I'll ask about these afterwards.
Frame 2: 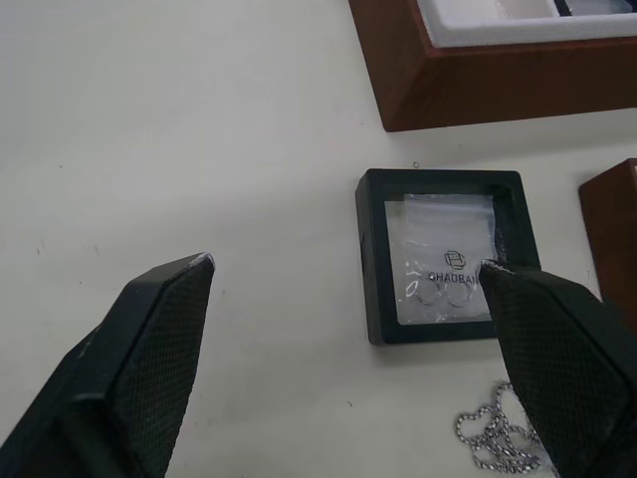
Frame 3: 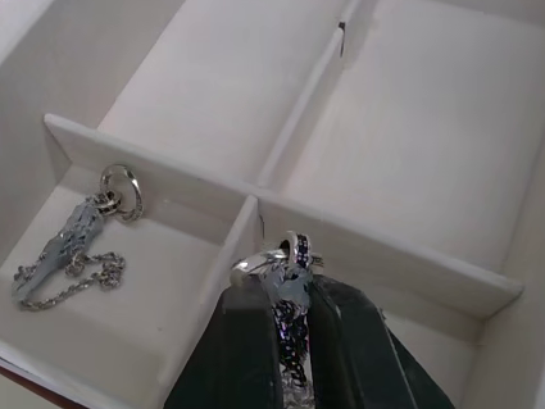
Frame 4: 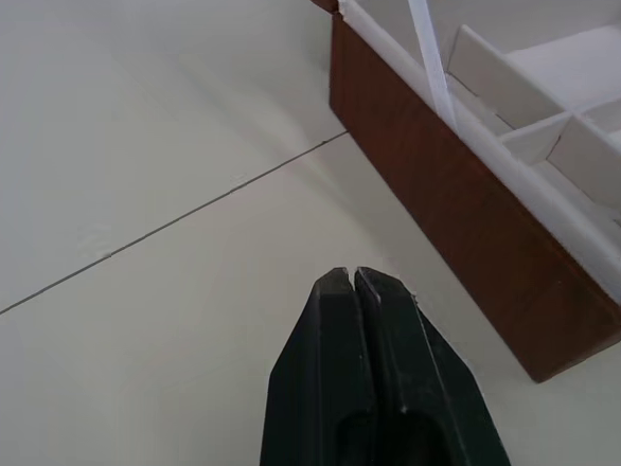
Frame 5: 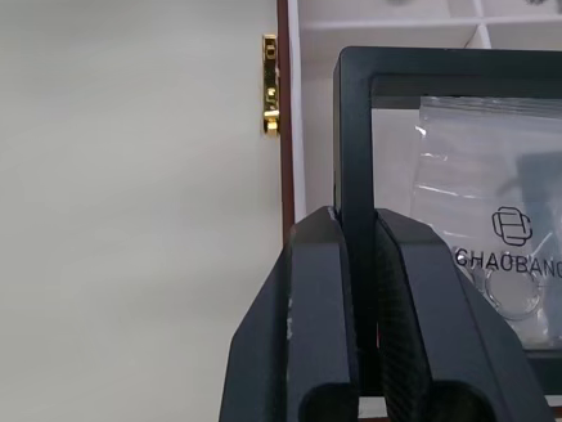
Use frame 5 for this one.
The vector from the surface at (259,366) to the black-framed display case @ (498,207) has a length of 6.6 centimeters.
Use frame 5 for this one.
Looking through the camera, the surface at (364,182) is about 9.8 centimeters away.
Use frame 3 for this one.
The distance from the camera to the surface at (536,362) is 11.7 centimeters.
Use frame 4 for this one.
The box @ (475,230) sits 16.0 centimeters from the camera.
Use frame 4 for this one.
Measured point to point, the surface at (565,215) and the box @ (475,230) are 3.9 centimeters apart.
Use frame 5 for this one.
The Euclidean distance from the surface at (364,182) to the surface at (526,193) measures 3.7 centimeters.
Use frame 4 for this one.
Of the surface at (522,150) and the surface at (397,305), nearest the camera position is the surface at (397,305).
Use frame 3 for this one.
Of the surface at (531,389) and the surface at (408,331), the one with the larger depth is the surface at (408,331).
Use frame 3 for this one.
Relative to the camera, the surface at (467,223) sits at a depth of 18.0 centimeters.
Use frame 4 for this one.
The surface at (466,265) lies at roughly 17.2 centimeters from the camera.
